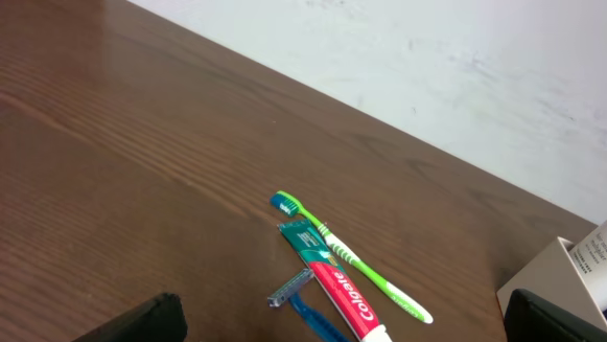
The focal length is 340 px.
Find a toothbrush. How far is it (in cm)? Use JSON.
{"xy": [284, 200], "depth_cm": 33.3}
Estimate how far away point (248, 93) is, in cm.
49.5
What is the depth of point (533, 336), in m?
0.077
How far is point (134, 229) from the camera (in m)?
0.260
